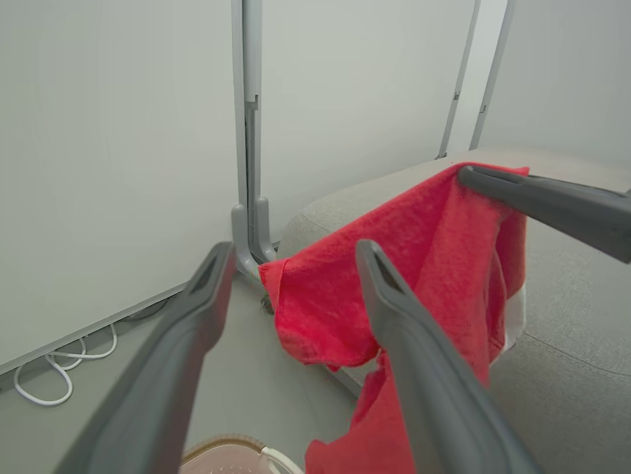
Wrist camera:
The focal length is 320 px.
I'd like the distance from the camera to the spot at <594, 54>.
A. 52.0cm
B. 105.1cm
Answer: B
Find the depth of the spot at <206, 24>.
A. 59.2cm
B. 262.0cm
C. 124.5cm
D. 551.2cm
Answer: A
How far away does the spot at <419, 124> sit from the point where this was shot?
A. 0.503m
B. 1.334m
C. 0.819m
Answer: B
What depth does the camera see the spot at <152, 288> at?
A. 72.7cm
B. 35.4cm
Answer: A
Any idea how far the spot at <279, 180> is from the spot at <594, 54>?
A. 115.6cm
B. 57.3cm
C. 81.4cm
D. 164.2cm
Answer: A
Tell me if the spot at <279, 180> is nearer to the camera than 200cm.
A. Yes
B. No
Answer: A
